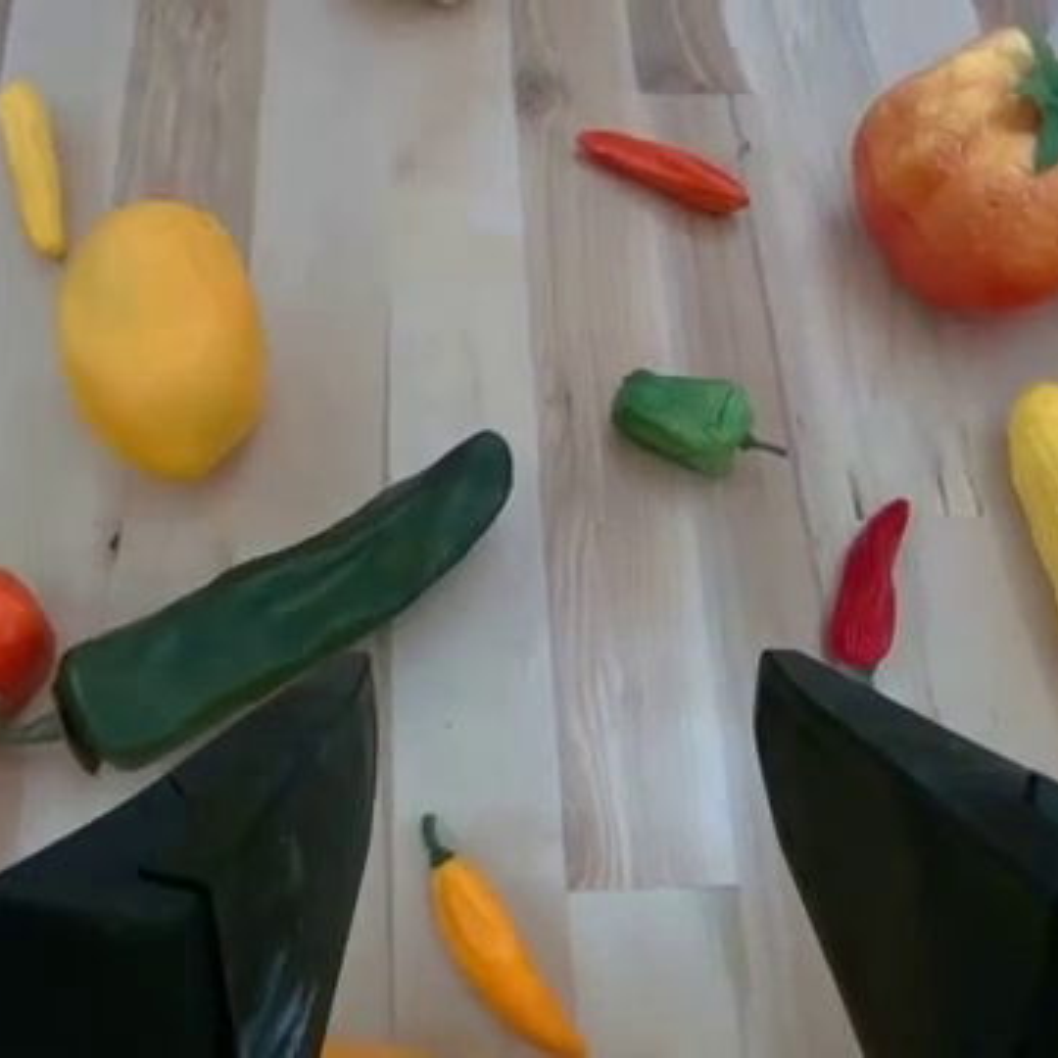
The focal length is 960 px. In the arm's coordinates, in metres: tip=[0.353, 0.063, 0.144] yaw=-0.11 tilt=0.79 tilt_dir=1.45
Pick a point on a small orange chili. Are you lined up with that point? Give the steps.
Small orange chili: pixel (498, 947)
Spot straight below the gripper: (515, 846)
Offset right in the picture ≈ -0.005 m
Offset up in the picture ≈ -0.024 m
Picture right, in the arm's axes = (cos(yaw), sin(yaw)) = (cos(-0.11), sin(-0.11)) = (0.994, -0.110)
Picture up, in the arm's axes = (-sin(yaw), cos(yaw)) = (0.110, 0.994)
Move = offset right × picture right + offset up × picture up = -0.005 × (0.994, -0.110) + (-0.024) × (0.110, 0.994) = (-0.008, -0.023) m
Target = tip + move = (0.353, 0.063) + (-0.008, -0.023) = (0.345, 0.040) m
Distance to move = √((-0.008)² + (-0.023)²) = 0.024 m
Lined up (within 0.02 m)? 0.024 ≥ 0.02, so no
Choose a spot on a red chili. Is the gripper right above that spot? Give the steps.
Red chili: pixel (871, 589)
Spot straight below the gripper: (515, 846)
Offset right in the picture ≈ 0.097 m
Offset up in the picture ≈ 0.066 m
Picture right, in the arm's axes = (cos(yaw), sin(yaw)) = (cos(-0.11), sin(-0.11)) = (0.994, -0.110)
Picture up, in the arm's axes = (-sin(yaw), cos(yaw)) = (0.110, 0.994)
Move = offset right × picture right + offset up × picture up = 0.097 × (0.994, -0.110) + 0.066 × (0.110, 0.994) = (0.104, 0.055) m
Target = tip + move = (0.353, 0.063) + (0.104, 0.055) = (0.457, 0.118) m
Distance to move = √(0.104² + 0.055²) = 0.118 m
Lined up (within 0.02 m)? 0.118 ≥ 0.02, so no
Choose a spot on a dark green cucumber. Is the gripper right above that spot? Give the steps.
Dark green cucumber: pixel (274, 601)
Spot straight below the gripper: (515, 846)
Offset right in the picture ≈ -0.059 m
Offset up in the picture ≈ 0.053 m
Picture right, in the arm's axes = (cos(yaw), sin(yaw)) = (cos(-0.11), sin(-0.11)) = (0.994, -0.110)
Picture up, in the arm's axes = (-sin(yaw), cos(yaw)) = (0.110, 0.994)
Move = offset right × picture right + offset up × picture up = -0.059 × (0.994, -0.110) + 0.053 × (0.110, 0.994) = (-0.053, 0.059) m
Target = tip + move = (0.353, 0.063) + (-0.053, 0.059) = (0.300, 0.122) m
Distance to move = √((-0.053)² + 0.059²) = 0.079 m
Lined up (within 0.02 m)? 0.079 ≥ 0.02, so no
